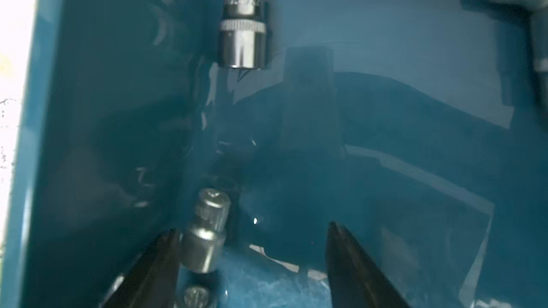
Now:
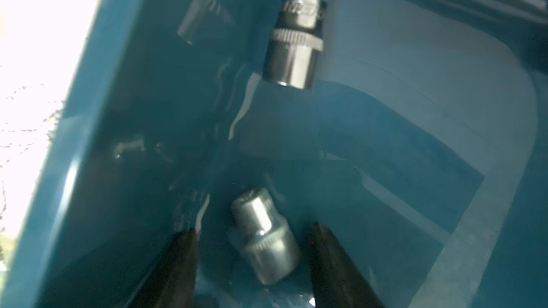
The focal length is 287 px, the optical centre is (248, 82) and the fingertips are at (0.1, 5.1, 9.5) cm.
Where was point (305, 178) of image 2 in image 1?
[283, 150]
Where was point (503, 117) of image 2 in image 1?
[448, 57]
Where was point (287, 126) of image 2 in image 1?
[253, 104]
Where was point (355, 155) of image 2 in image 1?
[323, 119]
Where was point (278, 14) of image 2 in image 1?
[223, 7]
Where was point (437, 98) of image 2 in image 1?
[384, 52]
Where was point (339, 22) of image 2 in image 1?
[282, 3]
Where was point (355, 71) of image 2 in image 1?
[305, 43]
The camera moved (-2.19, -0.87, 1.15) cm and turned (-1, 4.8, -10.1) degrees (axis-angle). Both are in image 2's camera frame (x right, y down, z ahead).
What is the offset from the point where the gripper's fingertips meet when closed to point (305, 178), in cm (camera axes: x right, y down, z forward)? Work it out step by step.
In image 1: (283, 150)
Lens distortion: small
Without the rotation = (283, 150) rotated by (1, -4.8, 10.1) degrees = (247, 147)
Disparity in x = 247 - 305 = -58 px
Pixels from centre = 247 - 248 = -1 px
Depth = (focal length · move right - pixels from centre · move ahead) / disparity = (287 · (-2.19) - (-1) · 1.15) / (-58) = (-628.53 - (-1.15)) / (-58) = -627.38 / (-58) = 10.8 cm
Right of the camera ≈ 2.1 cm
Down from the camera ≈ 3.3 cm
From the fingertips = (right, down, depth) - fingertips = (2.1, 3.3, 10.8) - (0.1, 5.1, 9.5) = (2.0, -1.8, 1.3) cm
If I closed now, would that point be between the fingertips? no
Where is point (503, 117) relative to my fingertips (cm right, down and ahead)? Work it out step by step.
In image 1: (448, 57)
Lens distortion: small
Without the rotation = (448, 57) rotated by (1, -4.8, 10.1) degrees = (416, 85)
Disparity in x = 416 - 503 = -87 px
Pixels from centre = 416 - 248 = 168 px
Depth = (focal length · move right - pixels from centre · move ahead) / disparity = (287 · (-2.19) - 168 · 1.15) / (-87) = (-628.53 - 193.2) / (-87) = -821.73 / (-87) = 9.4 cm
Right of the camera = (x - centre x) · depth / focal length = (503 - 248) · 9.4 / 287 = 8.4 cm
Down from the camera = (y - centre y) · depth / focal length = (117 - 82) · 9.4 / 287 = 1.1 cm
From the fingertips = (right, down, depth) - fingertips = (8.4, 1.1, 9.4) - (0.1, 5.1, 9.5) = (8.3, -4.0, -0.1) cm
If I closed now, would that point be between the fingertips? no
